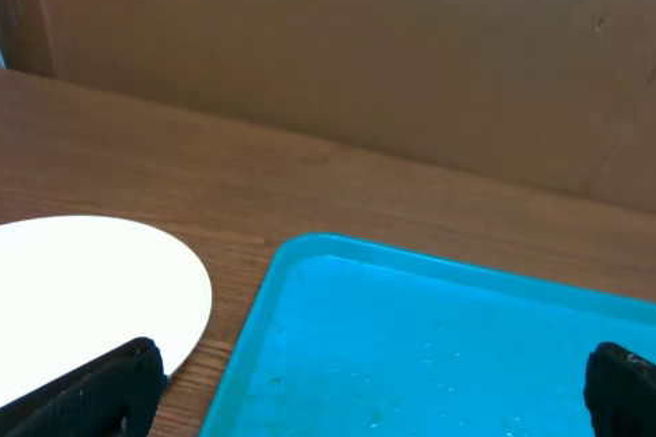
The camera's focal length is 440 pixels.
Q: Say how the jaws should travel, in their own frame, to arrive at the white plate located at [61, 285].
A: Using the gripper's own axes, the move from the fingertips to the white plate located at [61, 285] is 213 mm left, 107 mm down and 171 mm forward.
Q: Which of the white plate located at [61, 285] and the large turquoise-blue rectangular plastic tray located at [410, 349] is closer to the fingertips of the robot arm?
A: The nearer one: the large turquoise-blue rectangular plastic tray.
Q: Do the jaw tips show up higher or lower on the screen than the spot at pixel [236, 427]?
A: In the picture, the jaw tips appear higher than the spot at pixel [236, 427].
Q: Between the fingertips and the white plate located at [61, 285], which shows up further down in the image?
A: The fingertips are further down in the image.
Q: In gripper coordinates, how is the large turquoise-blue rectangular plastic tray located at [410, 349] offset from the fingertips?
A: Shift 26 mm right, 161 mm down and 170 mm forward.
